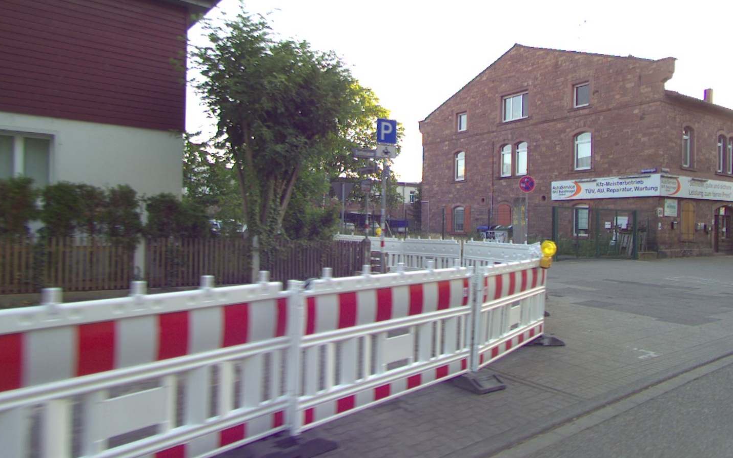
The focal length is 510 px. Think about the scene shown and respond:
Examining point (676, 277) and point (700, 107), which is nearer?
point (676, 277)

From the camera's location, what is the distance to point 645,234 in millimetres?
24448

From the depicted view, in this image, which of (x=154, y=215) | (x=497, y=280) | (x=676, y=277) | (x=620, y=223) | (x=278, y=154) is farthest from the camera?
(x=620, y=223)

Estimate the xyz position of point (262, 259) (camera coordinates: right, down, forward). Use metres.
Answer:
(-2.10, 0.59, 10.24)

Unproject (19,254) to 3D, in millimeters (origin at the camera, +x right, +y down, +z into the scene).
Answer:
(-5428, 386, 7882)

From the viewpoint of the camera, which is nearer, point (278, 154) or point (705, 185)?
point (278, 154)

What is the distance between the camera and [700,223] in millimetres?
26211

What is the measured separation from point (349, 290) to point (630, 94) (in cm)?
2284

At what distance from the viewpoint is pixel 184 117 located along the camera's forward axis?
10797mm

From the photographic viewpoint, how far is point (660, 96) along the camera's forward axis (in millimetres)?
24279

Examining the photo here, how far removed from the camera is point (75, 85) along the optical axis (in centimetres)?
957

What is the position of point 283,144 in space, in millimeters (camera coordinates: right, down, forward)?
(-1542, -1517, 9394)

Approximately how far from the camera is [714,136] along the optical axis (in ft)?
88.8

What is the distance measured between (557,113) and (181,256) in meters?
25.4

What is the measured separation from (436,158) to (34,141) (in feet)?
101

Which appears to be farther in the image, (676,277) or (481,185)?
(481,185)

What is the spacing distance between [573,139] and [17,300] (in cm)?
2717

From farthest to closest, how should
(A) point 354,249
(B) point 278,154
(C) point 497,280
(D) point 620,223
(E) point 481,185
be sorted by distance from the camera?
(E) point 481,185
(D) point 620,223
(A) point 354,249
(B) point 278,154
(C) point 497,280

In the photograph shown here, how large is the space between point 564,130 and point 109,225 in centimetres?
2590

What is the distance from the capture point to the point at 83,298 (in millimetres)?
8320

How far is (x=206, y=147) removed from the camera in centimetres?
986

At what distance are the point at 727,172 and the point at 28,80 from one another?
3179cm

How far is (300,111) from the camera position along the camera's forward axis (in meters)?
10.5
